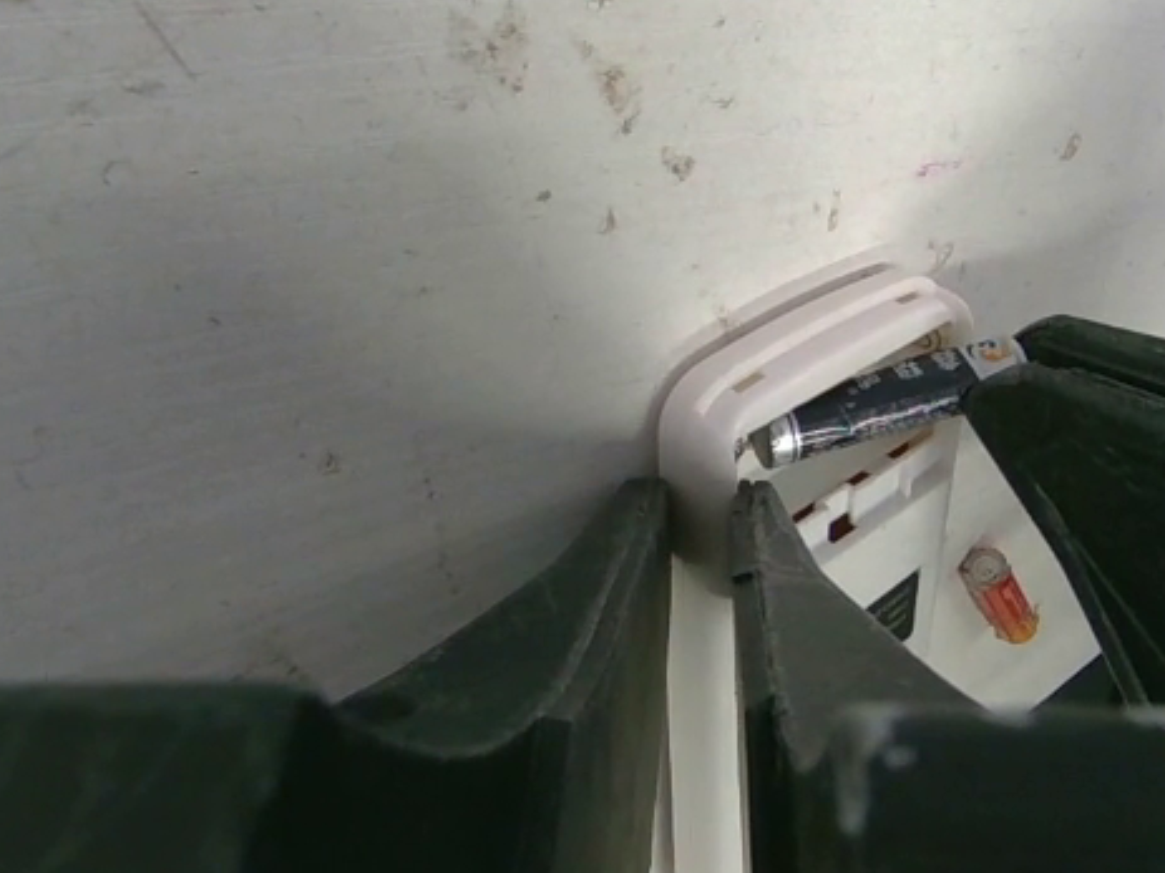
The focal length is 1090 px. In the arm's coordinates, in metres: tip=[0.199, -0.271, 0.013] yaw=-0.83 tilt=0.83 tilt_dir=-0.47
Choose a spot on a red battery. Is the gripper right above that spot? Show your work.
Red battery: at (985, 572)
Spot straight below the gripper: (668, 473)
Gap right in the image ~ 0.090 m
Gap up in the image ~ -0.084 m
Image right, in the arm's axes = (cos(yaw), sin(yaw)) = (cos(-0.83), sin(-0.83)) = (0.675, -0.738)
Image up, in the arm's axes = (-sin(yaw), cos(yaw)) = (0.738, 0.675)
Move = gap right * image right + gap up * image up = 0.090 * (0.675, -0.738) + (-0.084) * (0.738, 0.675) = (-0.001, -0.123) m
Goal = tip + move = (0.199, -0.271) + (-0.001, -0.123) = (0.198, -0.394) m
Length of the move = sqrt((-0.001)**2 + (-0.123)**2) = 0.123 m
Lined up (within 0.02 m)? 0.123 >= 0.02, so no
